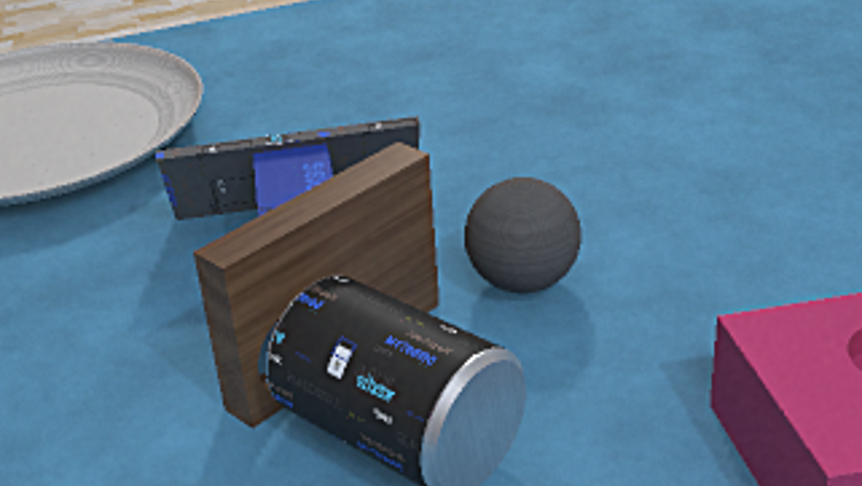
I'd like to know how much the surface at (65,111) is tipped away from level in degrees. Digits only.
0
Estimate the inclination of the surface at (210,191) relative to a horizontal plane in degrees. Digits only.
59
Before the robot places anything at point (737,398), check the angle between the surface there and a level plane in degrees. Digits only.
90
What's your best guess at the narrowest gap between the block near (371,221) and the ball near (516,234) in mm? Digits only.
19
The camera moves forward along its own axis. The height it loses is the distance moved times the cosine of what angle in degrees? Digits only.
58
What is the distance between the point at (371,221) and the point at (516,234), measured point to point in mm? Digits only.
84
